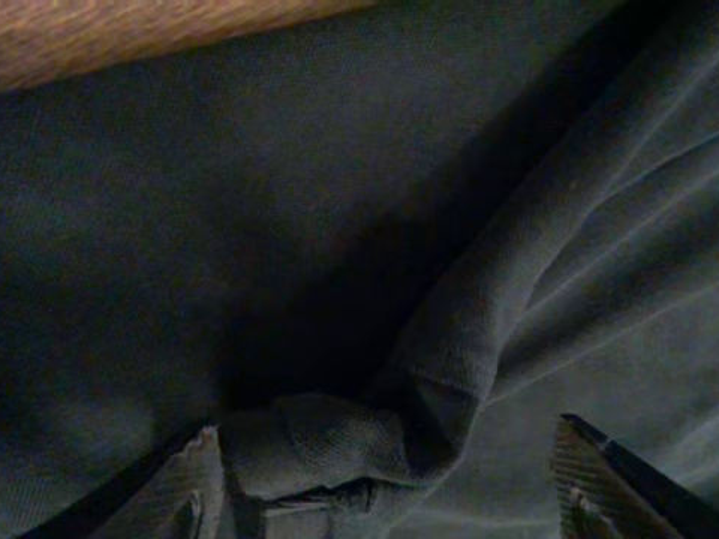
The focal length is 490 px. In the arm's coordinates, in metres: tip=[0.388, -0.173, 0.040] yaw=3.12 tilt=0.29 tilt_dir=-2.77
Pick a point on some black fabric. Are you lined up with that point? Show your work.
Black fabric: at (285, 229)
Going straight down, the gripper lands at: (371, 406)
Error right in the image: about -0.015 m
Error up in the image: about 0.033 m
Image right, in the arm's axes = (cos(yaw), sin(yaw)) = (cos(3.12), sin(3.12)) = (-1.000, 0.022)
Image up, in the arm's axes = (-sin(yaw), cos(yaw)) = (-0.022, -1.000)
Move = error right * image right + error up * image up = -0.015 * (-1.000, 0.022) + 0.033 * (-0.022, -1.000) = (0.014, -0.033) m
New position = tip + move = (0.388, -0.173) + (0.014, -0.033) = (0.402, -0.206) m
Distance to move = sqrt(0.014^2 + (-0.033)^2) = 0.036 m
Lined up (within 0.02 m)? 0.036 >= 0.02, so no
